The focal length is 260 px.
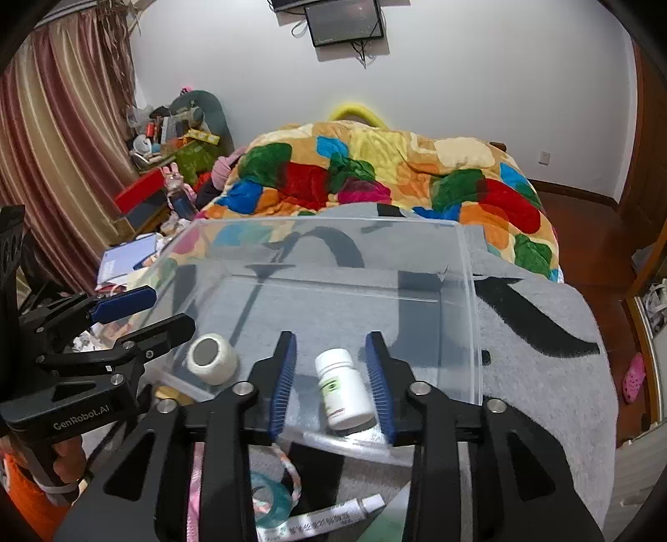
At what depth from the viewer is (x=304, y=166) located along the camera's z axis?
2.052 feet

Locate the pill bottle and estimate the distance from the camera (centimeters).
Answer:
(344,390), 13.8 centimeters

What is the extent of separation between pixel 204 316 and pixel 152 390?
0.321 feet

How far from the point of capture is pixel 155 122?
1328mm

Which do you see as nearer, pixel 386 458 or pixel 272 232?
pixel 386 458

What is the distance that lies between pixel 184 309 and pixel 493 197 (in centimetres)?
58.6

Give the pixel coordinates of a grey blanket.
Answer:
[542,375]

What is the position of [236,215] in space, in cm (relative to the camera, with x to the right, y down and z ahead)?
(-22.2, -14.9, 59.0)

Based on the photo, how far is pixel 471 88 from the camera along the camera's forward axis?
1010 millimetres

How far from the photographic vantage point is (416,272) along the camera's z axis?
211 millimetres

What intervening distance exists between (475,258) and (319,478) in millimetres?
285

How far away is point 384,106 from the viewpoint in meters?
1.266

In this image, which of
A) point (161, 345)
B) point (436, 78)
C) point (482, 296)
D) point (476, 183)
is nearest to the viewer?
point (161, 345)

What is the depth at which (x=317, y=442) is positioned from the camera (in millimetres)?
141

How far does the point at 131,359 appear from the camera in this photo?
0.098 metres

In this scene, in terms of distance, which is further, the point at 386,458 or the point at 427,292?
the point at 427,292

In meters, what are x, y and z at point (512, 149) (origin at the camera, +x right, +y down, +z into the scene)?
(1.199, -0.825, 1.190)

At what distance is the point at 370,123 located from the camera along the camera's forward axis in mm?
1344

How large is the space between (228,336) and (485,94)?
169.8 centimetres
